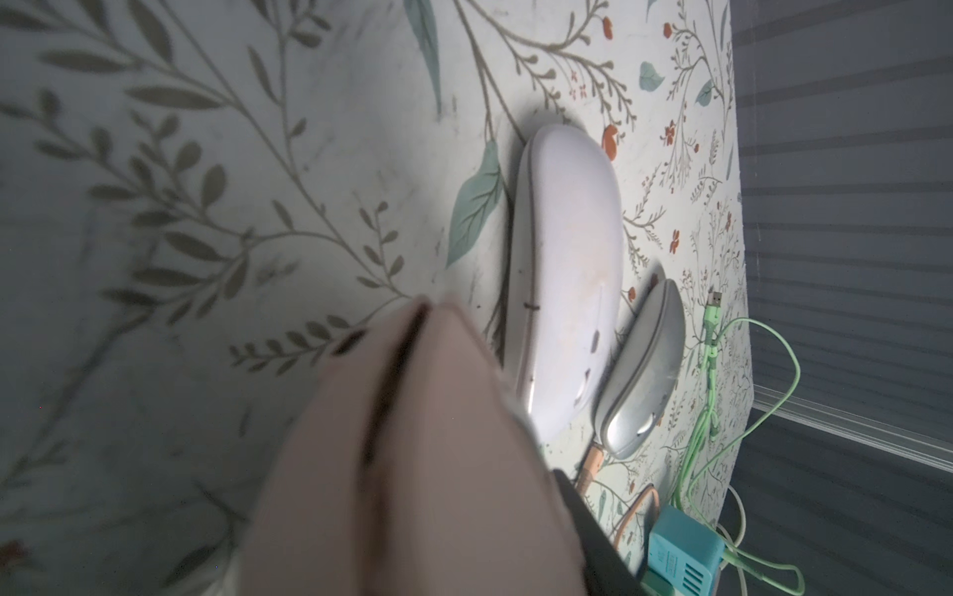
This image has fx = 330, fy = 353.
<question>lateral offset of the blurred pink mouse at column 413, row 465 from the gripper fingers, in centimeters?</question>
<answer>left by 1.2</answer>
